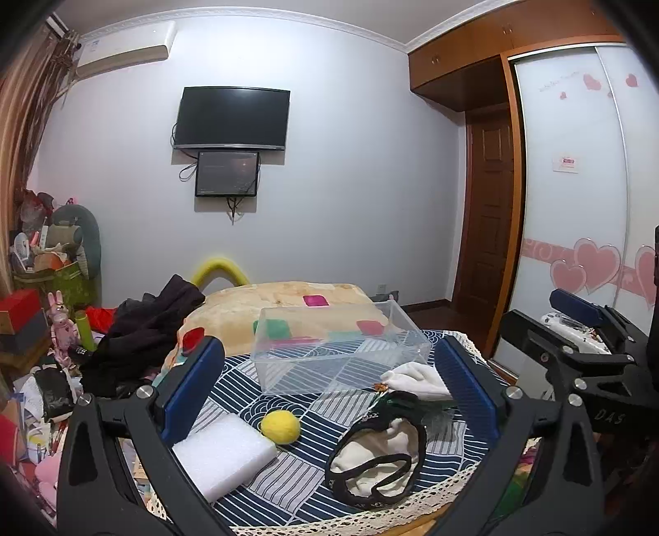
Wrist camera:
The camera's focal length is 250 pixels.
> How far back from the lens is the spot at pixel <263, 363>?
30.9 cm
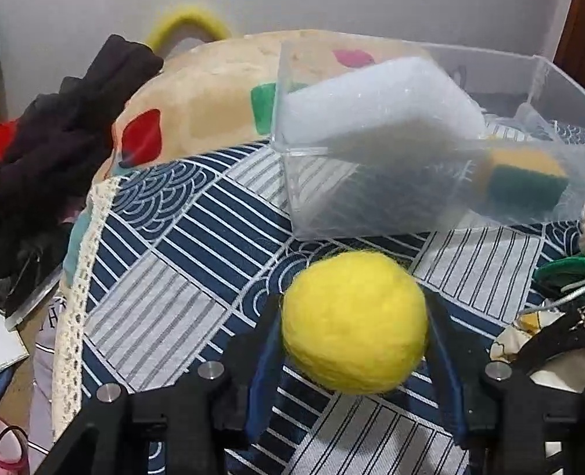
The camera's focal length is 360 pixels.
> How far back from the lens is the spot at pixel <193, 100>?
50.7 cm
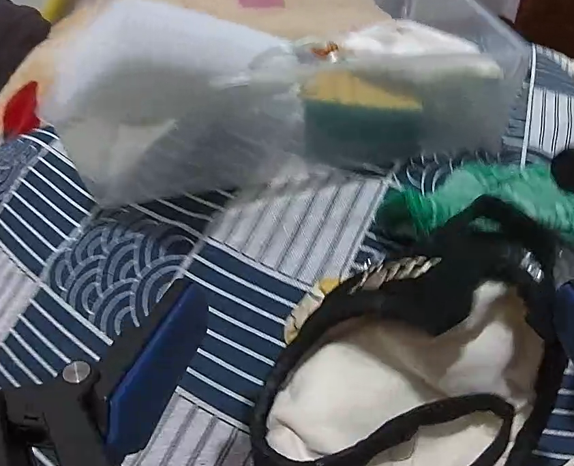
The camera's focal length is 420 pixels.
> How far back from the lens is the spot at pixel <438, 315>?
11.6 cm
